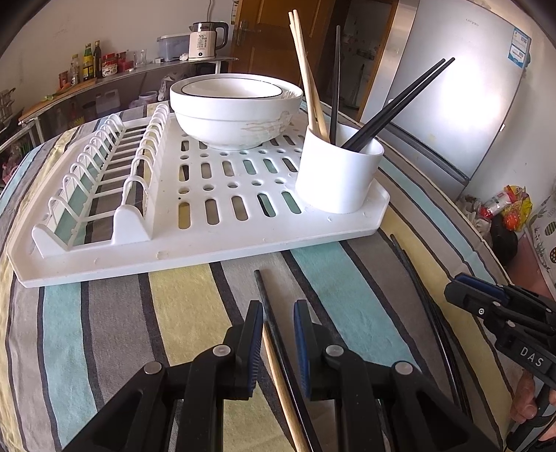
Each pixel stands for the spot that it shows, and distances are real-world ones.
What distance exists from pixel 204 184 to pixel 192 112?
0.244ft

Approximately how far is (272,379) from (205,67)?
1633 mm

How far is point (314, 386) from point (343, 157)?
0.476 ft

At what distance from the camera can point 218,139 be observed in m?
0.218

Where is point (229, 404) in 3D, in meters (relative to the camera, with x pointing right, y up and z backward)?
(-0.026, -0.093, -0.090)

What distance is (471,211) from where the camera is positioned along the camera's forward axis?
840mm

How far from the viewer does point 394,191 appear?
0.270m

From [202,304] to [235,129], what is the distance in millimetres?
162

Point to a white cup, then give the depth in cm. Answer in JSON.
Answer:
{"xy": [337, 178], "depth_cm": 17.1}

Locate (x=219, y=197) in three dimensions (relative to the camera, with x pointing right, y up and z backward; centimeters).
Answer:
(-5.0, 2.5, -19.1)

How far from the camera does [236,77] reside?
0.873ft

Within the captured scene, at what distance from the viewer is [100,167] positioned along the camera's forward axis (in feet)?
0.657

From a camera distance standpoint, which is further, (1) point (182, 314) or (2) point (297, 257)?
(2) point (297, 257)

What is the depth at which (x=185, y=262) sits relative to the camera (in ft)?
0.454

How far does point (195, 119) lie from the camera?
196mm

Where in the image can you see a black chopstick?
(263,296)

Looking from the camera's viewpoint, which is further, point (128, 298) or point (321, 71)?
point (321, 71)

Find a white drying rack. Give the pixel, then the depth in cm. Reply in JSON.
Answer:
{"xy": [194, 248], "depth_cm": 14.4}

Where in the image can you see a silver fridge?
[464,86]

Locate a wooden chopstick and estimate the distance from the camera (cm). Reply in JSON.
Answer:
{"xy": [283, 393], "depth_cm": 9.8}

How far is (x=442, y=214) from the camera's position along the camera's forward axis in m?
0.265

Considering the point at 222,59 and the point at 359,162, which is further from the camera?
the point at 222,59
